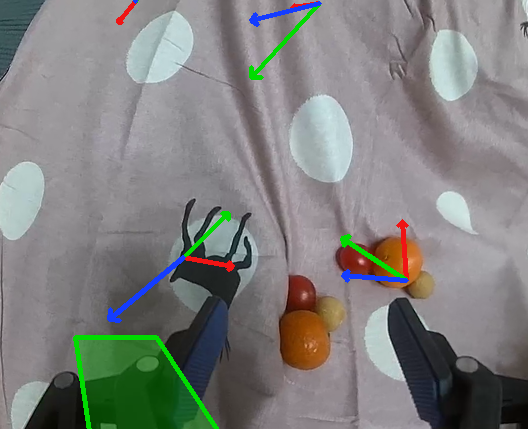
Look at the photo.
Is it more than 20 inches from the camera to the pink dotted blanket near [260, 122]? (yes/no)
no
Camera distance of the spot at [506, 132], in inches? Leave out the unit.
10.4
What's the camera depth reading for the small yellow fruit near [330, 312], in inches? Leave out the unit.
8.4
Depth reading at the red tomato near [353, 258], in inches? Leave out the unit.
10.0
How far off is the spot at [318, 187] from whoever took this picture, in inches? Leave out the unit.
10.1
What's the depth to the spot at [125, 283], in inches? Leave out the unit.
8.2
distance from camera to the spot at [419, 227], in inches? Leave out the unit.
10.6
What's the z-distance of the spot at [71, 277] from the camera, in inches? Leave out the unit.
7.9
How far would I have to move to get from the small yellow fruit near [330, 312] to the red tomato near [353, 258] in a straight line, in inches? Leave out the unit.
2.4
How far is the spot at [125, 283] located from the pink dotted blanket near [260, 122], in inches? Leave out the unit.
6.2
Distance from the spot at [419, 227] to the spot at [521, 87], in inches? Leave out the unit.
8.0
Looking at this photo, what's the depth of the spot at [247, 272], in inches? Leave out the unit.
7.9
